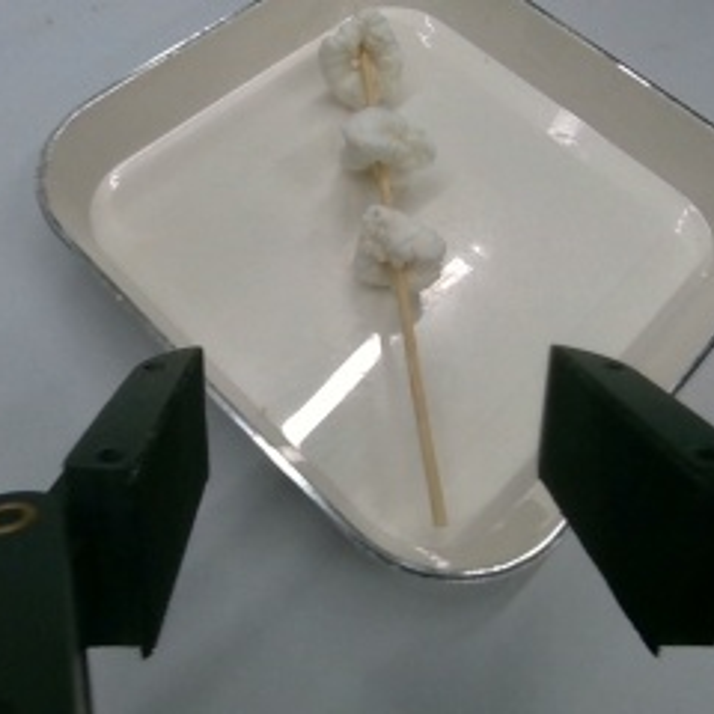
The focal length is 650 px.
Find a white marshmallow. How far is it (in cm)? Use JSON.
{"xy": [364, 31], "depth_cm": 19.6}
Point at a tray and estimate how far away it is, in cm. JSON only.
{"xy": [602, 206], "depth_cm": 18.2}
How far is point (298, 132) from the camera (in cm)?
18.7
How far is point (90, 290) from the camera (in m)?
0.163
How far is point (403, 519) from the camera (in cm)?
14.2
